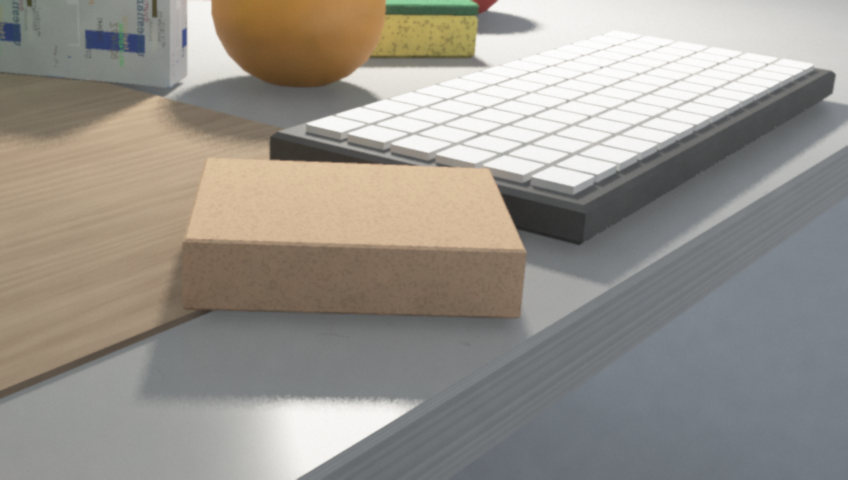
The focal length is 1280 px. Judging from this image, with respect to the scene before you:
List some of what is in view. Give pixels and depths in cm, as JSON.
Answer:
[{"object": "keyboard", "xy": [575, 125], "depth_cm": 51.1}]

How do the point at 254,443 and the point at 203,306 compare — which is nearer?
the point at 254,443

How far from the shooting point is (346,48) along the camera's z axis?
23.12 inches

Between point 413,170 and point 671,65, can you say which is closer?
point 413,170

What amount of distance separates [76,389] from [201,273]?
53 mm

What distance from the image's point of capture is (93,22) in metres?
0.58

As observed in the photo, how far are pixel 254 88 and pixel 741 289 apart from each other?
1791mm

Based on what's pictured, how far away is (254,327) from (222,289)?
14 millimetres

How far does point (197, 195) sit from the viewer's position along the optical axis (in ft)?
1.25

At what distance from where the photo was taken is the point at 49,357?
0.32 m

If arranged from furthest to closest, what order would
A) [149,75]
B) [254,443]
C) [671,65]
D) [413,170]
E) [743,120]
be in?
1. [671,65]
2. [149,75]
3. [743,120]
4. [413,170]
5. [254,443]

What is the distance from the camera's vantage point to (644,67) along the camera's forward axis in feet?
2.04

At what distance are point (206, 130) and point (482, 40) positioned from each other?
0.902 feet

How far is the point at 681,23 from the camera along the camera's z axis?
0.86 m

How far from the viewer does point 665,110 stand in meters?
0.54

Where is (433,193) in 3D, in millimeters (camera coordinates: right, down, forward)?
(3, -14, 397)

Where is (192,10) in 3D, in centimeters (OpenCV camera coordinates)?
(-14.3, -14.1, 79.1)

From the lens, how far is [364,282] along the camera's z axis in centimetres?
35.3
